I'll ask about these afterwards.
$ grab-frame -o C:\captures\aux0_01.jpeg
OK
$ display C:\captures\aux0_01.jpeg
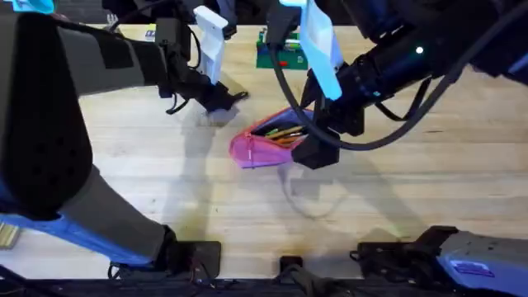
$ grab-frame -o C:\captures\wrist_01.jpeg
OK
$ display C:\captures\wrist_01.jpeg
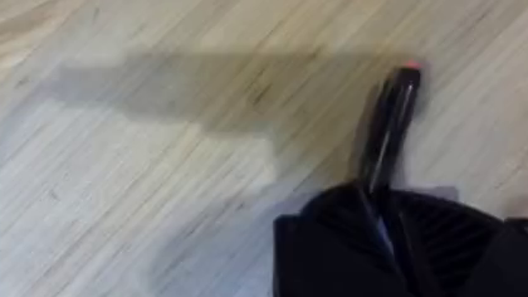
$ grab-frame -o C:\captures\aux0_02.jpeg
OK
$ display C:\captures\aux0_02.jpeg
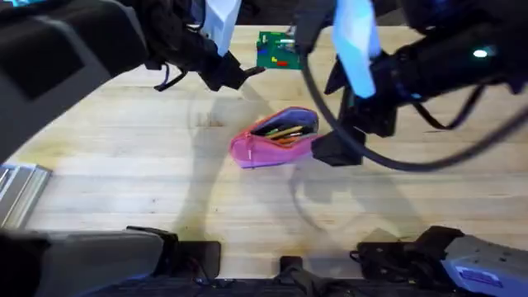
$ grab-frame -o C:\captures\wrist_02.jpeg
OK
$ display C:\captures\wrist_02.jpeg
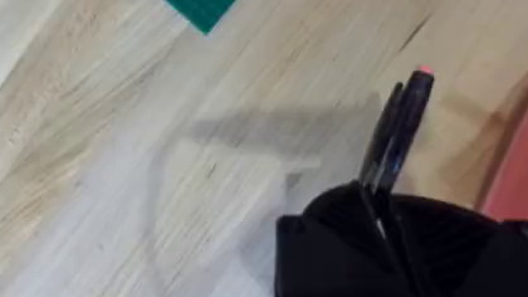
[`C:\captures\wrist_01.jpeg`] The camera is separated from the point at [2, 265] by 20.0 cm.
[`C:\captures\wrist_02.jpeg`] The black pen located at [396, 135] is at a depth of 19.9 cm.
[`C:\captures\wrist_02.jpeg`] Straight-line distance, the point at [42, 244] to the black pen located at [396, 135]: 28.2 cm.
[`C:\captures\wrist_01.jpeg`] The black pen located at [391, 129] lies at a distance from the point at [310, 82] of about 4.2 cm.
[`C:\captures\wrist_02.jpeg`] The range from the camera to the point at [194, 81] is 34.5 cm.
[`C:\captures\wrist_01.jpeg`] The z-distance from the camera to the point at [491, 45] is 20.9 cm.
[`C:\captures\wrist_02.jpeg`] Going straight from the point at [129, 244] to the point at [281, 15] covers 20.4 cm.
